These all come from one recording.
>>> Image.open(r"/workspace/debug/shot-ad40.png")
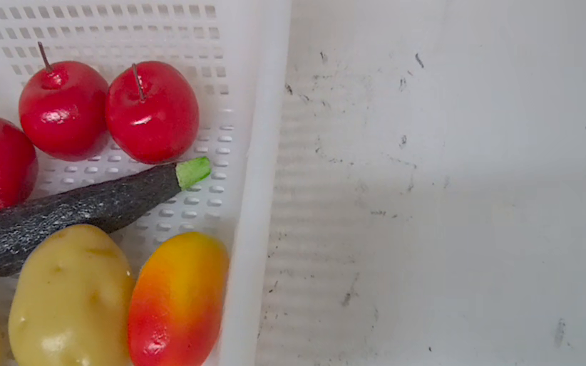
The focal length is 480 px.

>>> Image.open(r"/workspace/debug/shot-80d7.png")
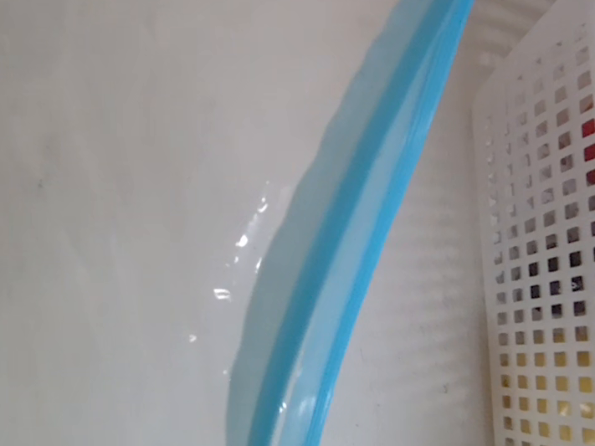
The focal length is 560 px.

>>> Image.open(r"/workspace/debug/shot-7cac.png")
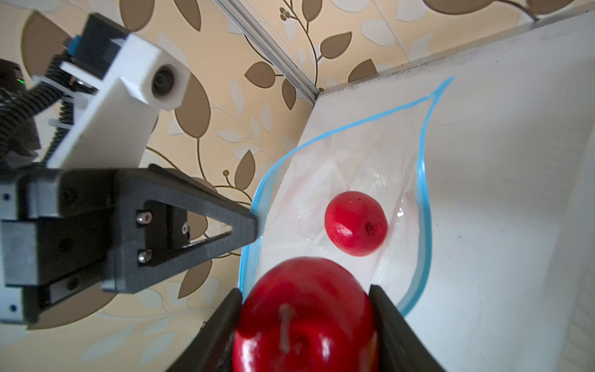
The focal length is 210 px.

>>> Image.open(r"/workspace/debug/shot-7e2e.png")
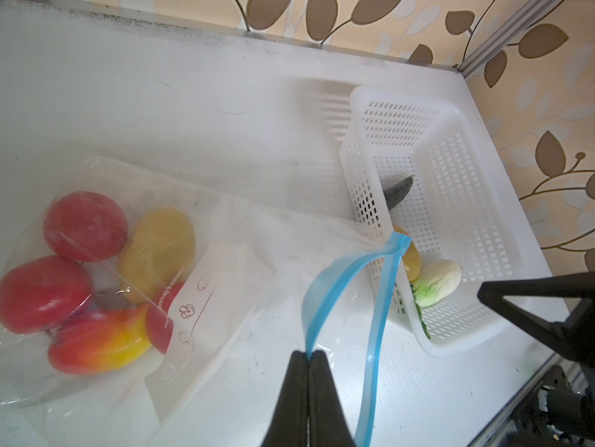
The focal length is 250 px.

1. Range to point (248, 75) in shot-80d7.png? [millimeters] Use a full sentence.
The distance from the camera to point (248, 75) in shot-80d7.png is 286 millimeters.
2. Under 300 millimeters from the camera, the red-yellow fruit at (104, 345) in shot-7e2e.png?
Yes
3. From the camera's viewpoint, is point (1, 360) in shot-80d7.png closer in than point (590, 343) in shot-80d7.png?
Yes
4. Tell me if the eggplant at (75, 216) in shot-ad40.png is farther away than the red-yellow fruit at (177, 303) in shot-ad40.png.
Yes
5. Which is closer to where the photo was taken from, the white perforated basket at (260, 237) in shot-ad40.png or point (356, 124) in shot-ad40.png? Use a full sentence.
Between the white perforated basket at (260, 237) in shot-ad40.png and point (356, 124) in shot-ad40.png, the one more in the foreground is the white perforated basket at (260, 237) in shot-ad40.png.
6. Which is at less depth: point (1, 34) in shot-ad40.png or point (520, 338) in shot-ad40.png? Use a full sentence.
Comparing how far point (1, 34) in shot-ad40.png and point (520, 338) in shot-ad40.png are from the camera, the nearer is point (520, 338) in shot-ad40.png.
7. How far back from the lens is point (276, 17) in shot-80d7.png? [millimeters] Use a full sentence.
Relative to the camera, point (276, 17) in shot-80d7.png sits at a depth of 303 millimeters.
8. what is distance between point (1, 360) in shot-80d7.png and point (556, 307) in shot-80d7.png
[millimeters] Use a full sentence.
The distance separating point (1, 360) in shot-80d7.png and point (556, 307) in shot-80d7.png is roughly 248 millimeters.
